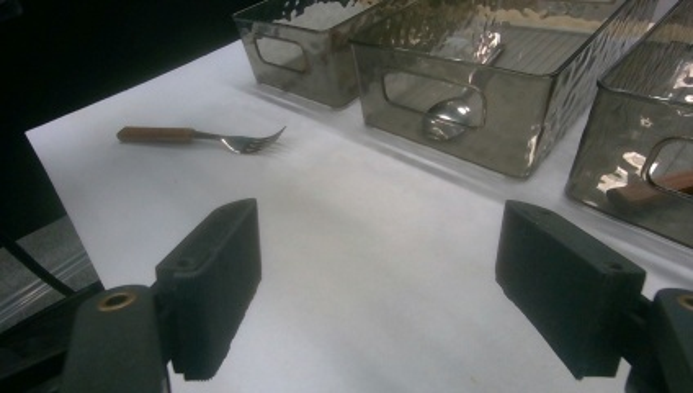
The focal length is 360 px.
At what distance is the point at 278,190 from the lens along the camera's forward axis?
279 millimetres

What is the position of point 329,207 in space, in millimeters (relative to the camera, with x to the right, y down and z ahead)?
(-12, 8, 257)

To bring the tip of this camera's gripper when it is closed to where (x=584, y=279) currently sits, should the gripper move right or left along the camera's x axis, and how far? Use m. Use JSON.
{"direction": "right", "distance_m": 0.039}

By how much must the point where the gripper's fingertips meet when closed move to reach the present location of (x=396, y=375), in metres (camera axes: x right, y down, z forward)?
(0.015, 0.079, 0.056)

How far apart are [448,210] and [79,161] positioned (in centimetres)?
36.9

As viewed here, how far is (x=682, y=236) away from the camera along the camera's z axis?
185 millimetres

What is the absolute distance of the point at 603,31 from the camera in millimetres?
223

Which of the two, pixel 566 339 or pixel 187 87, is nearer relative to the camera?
pixel 566 339

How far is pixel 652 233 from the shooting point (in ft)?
0.65

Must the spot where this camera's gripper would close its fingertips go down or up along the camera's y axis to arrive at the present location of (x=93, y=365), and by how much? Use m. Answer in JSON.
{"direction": "down", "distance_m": 0.017}

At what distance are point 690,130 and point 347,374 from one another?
18.9cm

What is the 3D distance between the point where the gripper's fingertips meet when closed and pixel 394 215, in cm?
13.0

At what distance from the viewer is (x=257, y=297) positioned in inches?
8.32

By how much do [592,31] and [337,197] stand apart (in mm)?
344

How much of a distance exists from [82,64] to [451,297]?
3.737ft

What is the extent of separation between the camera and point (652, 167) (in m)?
0.18

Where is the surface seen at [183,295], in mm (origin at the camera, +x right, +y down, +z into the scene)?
(-29, 18, 64)

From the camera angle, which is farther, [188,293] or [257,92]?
[257,92]

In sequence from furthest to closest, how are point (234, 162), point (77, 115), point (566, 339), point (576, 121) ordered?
point (77, 115) > point (234, 162) > point (576, 121) > point (566, 339)

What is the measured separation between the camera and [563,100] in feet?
0.72

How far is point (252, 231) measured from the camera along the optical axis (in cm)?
9.2

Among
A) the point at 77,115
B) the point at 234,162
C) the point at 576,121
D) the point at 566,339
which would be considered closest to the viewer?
the point at 566,339

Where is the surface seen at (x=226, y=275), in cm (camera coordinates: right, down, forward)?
(-2.5, 1.7, 7.5)

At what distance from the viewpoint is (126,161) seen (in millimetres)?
349

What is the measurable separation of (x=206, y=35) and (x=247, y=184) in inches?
38.60

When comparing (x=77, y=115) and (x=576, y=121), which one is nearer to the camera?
(x=576, y=121)

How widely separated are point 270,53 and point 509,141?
10.28 inches
